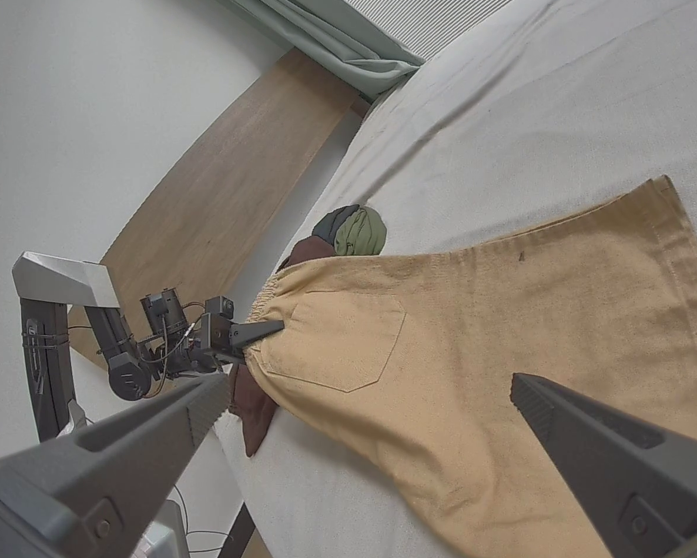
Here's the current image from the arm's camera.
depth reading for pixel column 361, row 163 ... 88.0 cm
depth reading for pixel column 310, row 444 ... 39.3 cm
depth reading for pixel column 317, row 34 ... 101.1 cm
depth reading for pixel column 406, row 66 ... 103.7 cm
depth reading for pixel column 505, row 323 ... 24.2 cm
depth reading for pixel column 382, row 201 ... 60.8 cm
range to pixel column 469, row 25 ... 84.7 cm
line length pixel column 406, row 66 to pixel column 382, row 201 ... 83.5 cm
